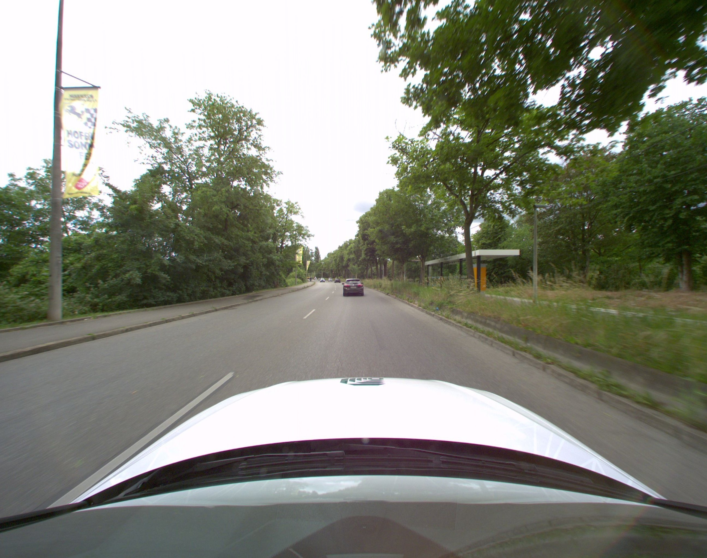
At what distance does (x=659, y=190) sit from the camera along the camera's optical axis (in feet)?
50.6

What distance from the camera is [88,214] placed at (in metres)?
21.4

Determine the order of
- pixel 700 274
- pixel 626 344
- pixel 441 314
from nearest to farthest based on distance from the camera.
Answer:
pixel 626 344 → pixel 441 314 → pixel 700 274

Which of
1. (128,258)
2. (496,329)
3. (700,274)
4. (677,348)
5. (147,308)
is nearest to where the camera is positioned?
(677,348)

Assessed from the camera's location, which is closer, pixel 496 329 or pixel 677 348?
pixel 677 348

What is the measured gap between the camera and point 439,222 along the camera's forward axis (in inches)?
676

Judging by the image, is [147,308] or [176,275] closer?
[147,308]

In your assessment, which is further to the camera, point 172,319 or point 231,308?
point 231,308

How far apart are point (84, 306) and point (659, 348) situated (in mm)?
17007

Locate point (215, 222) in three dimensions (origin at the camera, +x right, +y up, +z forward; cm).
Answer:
(-850, 321, 1569)

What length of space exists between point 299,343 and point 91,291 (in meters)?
12.3

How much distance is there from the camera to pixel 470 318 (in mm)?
7948

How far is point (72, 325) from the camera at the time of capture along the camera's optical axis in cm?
833

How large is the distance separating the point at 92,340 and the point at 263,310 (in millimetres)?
6418

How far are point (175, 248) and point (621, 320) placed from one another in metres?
17.2

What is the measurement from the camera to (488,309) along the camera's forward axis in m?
7.28

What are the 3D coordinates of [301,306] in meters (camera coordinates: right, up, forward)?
(-3.11, -1.57, 14.54)

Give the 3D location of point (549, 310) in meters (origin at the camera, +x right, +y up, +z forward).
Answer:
(3.87, -0.67, 5.35)

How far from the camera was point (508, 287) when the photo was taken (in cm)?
3059

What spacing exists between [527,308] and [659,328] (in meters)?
2.60

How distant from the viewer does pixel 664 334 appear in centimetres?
344

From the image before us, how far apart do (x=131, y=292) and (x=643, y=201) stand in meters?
29.2

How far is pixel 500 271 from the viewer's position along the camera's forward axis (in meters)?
35.1
